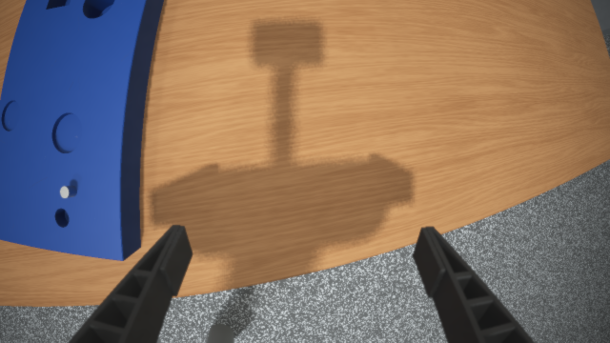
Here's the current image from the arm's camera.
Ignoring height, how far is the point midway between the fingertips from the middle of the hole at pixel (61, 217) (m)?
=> 0.14
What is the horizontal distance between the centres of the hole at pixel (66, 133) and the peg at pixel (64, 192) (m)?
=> 0.03
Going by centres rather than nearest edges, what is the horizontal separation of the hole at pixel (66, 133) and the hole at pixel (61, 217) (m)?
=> 0.05
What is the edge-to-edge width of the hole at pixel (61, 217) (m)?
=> 0.01
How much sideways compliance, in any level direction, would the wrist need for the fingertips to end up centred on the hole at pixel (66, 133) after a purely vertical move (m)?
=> 0.14
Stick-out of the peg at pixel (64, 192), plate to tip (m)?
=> 0.01
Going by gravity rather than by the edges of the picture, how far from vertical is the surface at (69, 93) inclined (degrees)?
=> 90
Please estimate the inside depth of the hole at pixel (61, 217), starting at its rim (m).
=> 0.01
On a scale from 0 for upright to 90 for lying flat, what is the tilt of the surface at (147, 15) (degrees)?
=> 1
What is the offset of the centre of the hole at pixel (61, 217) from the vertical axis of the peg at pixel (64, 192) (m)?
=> 0.02
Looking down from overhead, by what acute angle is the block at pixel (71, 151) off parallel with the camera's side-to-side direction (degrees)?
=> 88
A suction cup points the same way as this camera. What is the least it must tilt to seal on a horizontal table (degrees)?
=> 11
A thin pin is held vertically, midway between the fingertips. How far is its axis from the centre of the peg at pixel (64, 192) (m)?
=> 0.13
